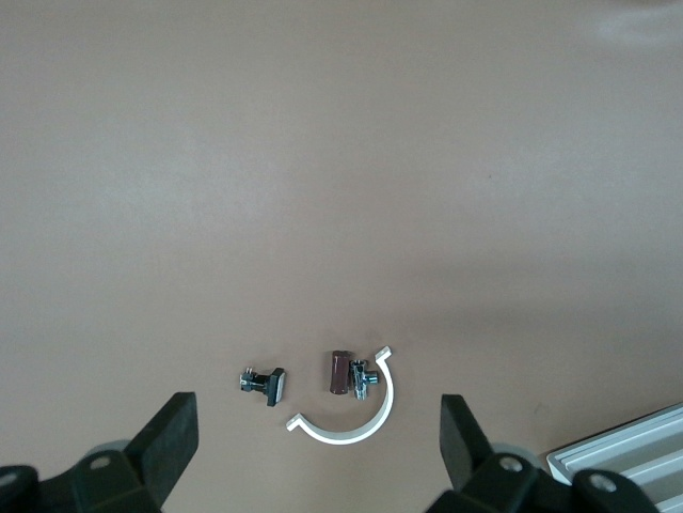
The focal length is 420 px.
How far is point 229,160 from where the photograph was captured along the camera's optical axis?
60.9cm

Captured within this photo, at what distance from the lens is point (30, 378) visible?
628 millimetres

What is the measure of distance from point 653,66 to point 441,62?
0.33 metres

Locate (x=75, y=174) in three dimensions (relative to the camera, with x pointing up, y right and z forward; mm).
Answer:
(126, -395, 600)

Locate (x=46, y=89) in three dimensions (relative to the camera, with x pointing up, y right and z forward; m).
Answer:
(0.245, -0.427, 0.587)

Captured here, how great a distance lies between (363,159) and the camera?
61.8cm

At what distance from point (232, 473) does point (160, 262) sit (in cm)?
35.4

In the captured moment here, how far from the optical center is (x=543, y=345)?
0.66 meters

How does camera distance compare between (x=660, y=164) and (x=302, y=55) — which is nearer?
(x=302, y=55)

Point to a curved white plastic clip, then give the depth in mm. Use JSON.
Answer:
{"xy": [342, 438], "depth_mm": 640}

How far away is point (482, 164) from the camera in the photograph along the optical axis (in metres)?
0.63

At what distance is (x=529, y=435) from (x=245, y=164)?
626mm

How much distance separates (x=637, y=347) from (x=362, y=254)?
477 millimetres

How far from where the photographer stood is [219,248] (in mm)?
621

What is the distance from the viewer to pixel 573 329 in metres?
0.66

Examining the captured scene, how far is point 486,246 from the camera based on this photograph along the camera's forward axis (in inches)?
25.19

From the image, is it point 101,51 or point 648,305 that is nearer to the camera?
point 101,51

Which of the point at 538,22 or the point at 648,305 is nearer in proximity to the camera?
the point at 538,22
